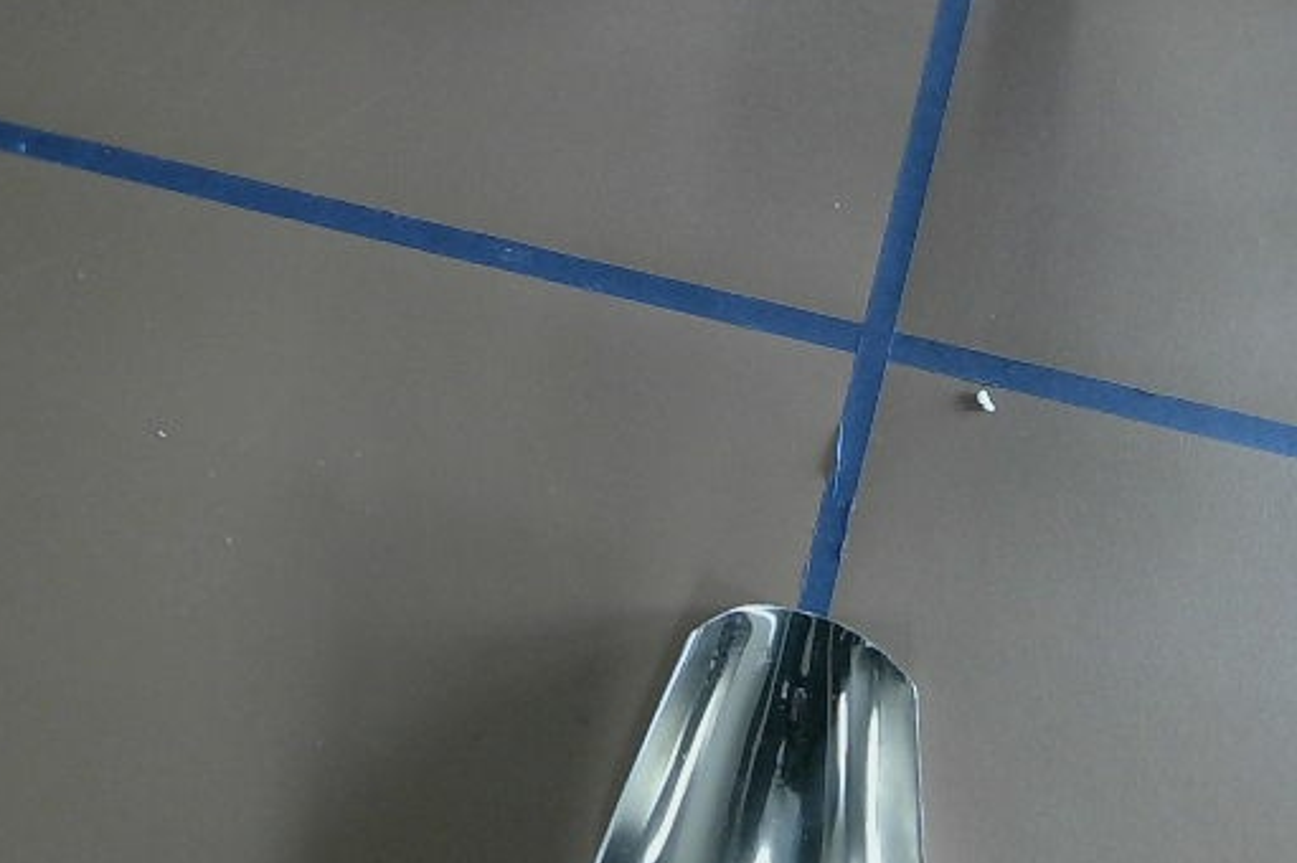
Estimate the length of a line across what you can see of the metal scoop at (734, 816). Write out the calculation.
True size ≈ 9.0 cm
Endpoints: (615, 816), (920, 816)
Size in pixels = 920 − 615 = 305 px
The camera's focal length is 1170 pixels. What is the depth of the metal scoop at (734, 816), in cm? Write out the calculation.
Distance = focal length × true size ÷ size in pixels = 1170 × 9.0 ÷ 305 = 34.5 cm
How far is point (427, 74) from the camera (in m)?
0.39
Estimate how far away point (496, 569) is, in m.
0.37
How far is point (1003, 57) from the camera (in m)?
0.39
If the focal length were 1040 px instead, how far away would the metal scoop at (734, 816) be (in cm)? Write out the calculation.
Distance = focal length × true size ÷ size in pixels = 1040 × 9.0 ÷ 305 = 30.7 cm
